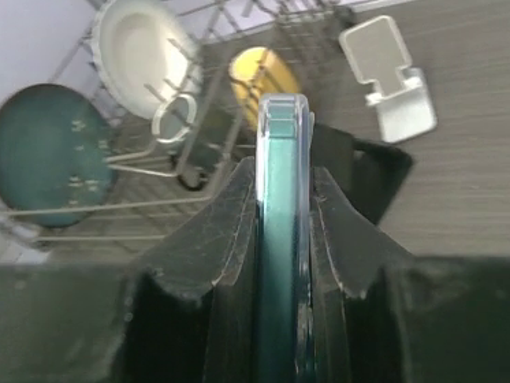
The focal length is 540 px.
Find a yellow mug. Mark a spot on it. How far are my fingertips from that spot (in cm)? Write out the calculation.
Where the fingertips would meet: at (283, 179), depth ≈ 14.9 cm
Yellow mug: at (259, 73), depth ≈ 63.0 cm
Ahead = object depth - fingertip depth = 63.0 - 14.9 = 48.1 cm
Right of the fingertips ≈ -3.7 cm
Down from the fingertips ≈ -6.6 cm
Straight-line distance = sqrt(ahead^2 + right^2 + down^2) = sqrt(48.1^2 + (-3.7)^2 + (-6.6)^2) = 48.7 cm
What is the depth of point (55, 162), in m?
0.790
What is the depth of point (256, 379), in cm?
9.8
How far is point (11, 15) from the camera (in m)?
0.899
